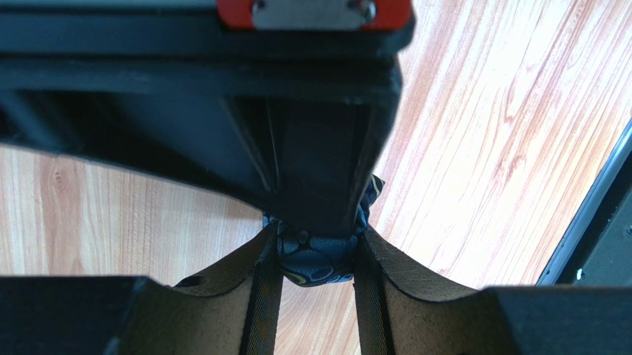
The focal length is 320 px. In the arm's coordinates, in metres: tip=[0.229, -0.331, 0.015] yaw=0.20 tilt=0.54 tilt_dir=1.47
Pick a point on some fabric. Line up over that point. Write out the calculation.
Fabric: at (314, 255)
Where the gripper would land: (318, 221)
Offset right in the picture ≈ -0.006 m
Offset up in the picture ≈ 0.003 m
Picture right, in the arm's axes = (cos(yaw), sin(yaw)) = (cos(0.20), sin(0.20)) = (0.980, 0.199)
Picture up, in the arm's axes = (-sin(yaw), cos(yaw)) = (-0.199, 0.980)
Move = offset right × picture right + offset up × picture up = -0.006 × (0.980, 0.199) + 0.003 × (-0.199, 0.980) = (-0.006, 0.002) m
Goal = tip + move = (0.229, -0.331) + (-0.006, 0.002) = (0.223, -0.329) m
Length of the move = √((-0.006)² + 0.002²) = 0.006 m
Lined up before the move (within 0.02 m)? 0.006 < 0.02, so yes
